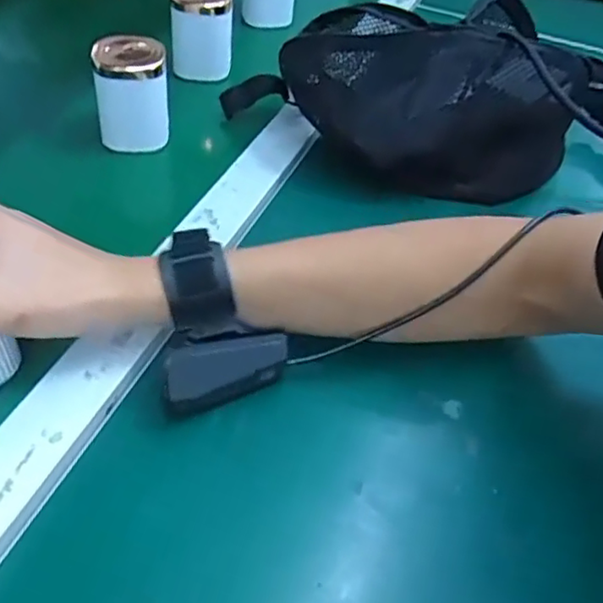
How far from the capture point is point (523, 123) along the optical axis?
469 mm

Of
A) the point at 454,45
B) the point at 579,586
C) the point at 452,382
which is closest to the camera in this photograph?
the point at 579,586

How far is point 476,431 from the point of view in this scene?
36.1 centimetres

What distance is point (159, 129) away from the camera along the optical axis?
1.714 ft

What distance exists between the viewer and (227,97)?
0.552 metres

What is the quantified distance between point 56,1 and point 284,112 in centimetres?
42.7

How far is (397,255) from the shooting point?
0.354m

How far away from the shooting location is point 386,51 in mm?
478

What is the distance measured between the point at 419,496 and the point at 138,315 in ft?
0.577

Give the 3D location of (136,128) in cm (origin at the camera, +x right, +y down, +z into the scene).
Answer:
(-13.6, -14.3, 51.5)

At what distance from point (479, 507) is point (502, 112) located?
0.929 ft

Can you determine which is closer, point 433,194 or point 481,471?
point 481,471

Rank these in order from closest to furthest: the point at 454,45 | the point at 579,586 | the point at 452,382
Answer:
the point at 579,586 → the point at 452,382 → the point at 454,45

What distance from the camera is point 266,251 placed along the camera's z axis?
34.8 cm

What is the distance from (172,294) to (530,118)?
11.87 inches

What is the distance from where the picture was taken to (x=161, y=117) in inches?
20.43

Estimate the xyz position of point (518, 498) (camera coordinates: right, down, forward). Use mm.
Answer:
(114, 104, 337)

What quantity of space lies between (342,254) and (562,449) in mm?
166

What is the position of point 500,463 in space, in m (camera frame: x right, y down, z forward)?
(0.108, 0.089, 0.350)

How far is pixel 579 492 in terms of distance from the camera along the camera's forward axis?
0.345 meters

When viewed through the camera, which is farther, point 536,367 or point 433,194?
point 433,194
